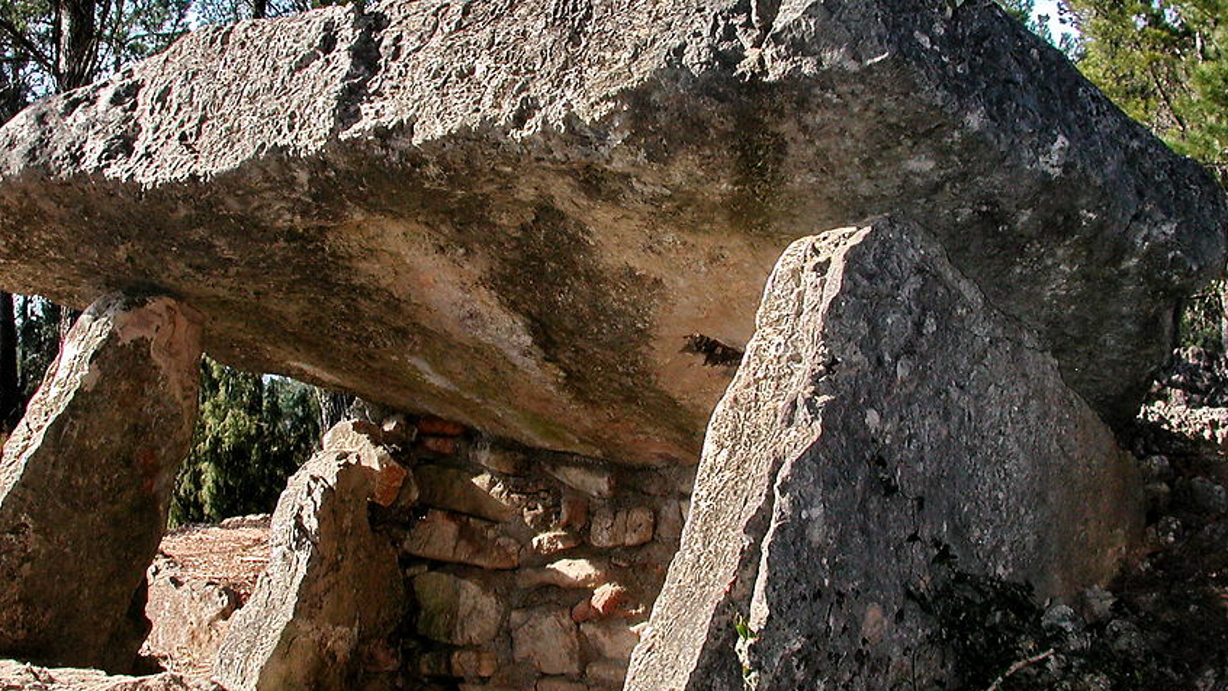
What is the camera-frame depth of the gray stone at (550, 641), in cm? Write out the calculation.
Edges: (512, 641), (579, 641)
True span across the line of sight ≈ 26.1 cm
Span in pixels = 579 − 512 = 67 px
Focal length ≈ 1330 px
Distance from the camera = focal length × true span / span in pixels = 1330 × 26.1 / 67 = 518.1 cm
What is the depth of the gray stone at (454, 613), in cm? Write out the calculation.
Edges: (416, 608), (507, 608)
True span across the line of sight ≈ 36.1 cm
Span in pixels = 507 − 416 = 91 px
Distance from the camera = focal length × true span / span in pixels = 1330 × 36.1 / 91 = 527.6 cm
